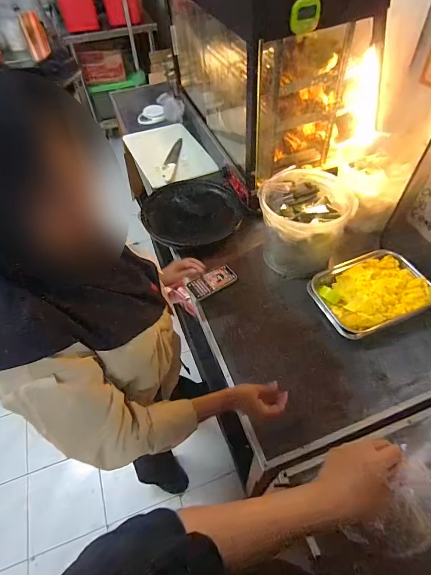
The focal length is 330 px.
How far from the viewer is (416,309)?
2.770 ft

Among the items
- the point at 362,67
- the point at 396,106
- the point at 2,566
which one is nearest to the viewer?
the point at 362,67

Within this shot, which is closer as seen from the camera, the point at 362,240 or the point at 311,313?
the point at 311,313

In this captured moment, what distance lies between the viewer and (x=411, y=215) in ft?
3.51

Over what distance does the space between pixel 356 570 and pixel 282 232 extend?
2.263ft

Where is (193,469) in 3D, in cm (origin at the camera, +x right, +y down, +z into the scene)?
(-9.4, 76.9, 141.8)

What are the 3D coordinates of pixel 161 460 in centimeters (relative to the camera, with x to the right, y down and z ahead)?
(-22.3, 71.5, 138.9)

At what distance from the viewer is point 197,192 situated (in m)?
1.18

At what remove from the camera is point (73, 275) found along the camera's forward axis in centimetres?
52.9

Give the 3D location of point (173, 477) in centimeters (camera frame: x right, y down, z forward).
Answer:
(-17.3, 79.0, 139.5)

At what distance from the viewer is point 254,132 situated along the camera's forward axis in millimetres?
936

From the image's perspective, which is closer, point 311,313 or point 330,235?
point 330,235

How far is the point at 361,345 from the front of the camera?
0.85 metres

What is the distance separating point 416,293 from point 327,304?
8.77 inches

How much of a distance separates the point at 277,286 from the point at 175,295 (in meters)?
0.76

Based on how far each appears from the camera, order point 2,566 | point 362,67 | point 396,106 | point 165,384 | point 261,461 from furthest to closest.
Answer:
1. point 2,566
2. point 396,106
3. point 362,67
4. point 165,384
5. point 261,461

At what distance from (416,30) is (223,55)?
0.54 metres

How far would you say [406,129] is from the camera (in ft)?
3.46

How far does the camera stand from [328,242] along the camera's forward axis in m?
0.88

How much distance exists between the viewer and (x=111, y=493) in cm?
136.7

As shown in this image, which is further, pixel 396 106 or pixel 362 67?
pixel 396 106

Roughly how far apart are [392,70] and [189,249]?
32.77 inches

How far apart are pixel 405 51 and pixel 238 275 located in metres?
0.81
